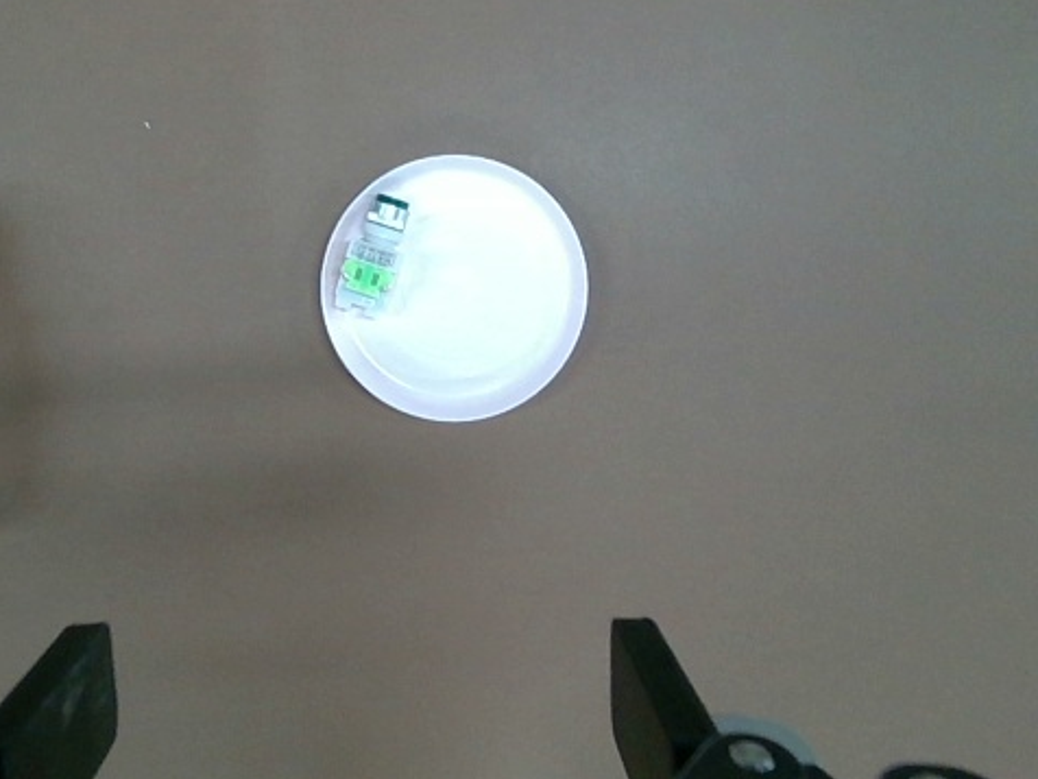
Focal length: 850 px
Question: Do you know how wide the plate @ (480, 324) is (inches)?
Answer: about 7.3 inches

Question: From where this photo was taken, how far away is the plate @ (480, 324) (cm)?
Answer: about 60.1 centimeters

